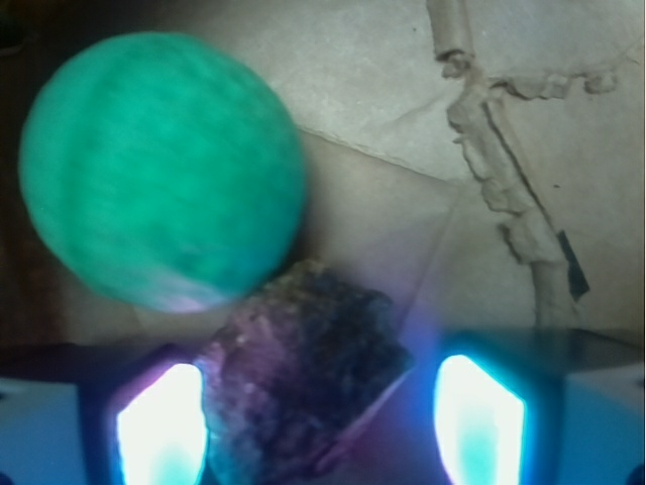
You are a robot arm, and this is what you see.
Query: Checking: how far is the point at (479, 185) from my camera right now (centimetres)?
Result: 6.2 centimetres.
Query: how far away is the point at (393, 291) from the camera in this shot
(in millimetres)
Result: 66 millimetres.
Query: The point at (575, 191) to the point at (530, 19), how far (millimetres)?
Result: 34 millimetres.
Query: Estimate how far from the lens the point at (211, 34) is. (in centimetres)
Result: 6.7 centimetres.
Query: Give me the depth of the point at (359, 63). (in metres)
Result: 0.063 metres.
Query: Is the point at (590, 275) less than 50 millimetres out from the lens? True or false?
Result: False.
